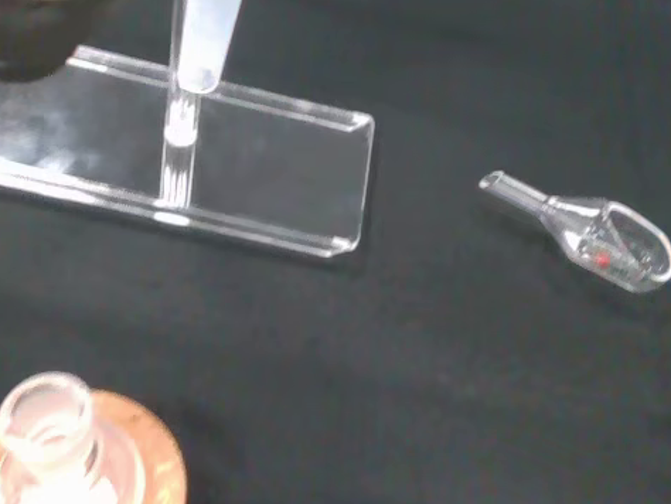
What distance is point (361, 12) from the camera at, in centimetres?
=> 54.5 cm.
Point (535, 210) and point (26, 275): which of them is farther from the lens?
=> Point (535, 210).
Tell me the distance from the viewpoint to point (319, 27). Give it in centimetres.
=> 52.7 cm.
Tell me the distance between point (436, 450) and point (26, 275). Give it in centimetres.
=> 19.4 cm.
Not the pixel distance, the real one: how far is point (361, 12) from point (319, 27), in centimetres?
=> 3.6 cm.
Please compare point (588, 51) and point (390, 313) and say which is nearer to the camera.
=> Point (390, 313).
Find the distance between point (436, 450) and the camera. Give it in centimetres.
=> 37.2 cm.
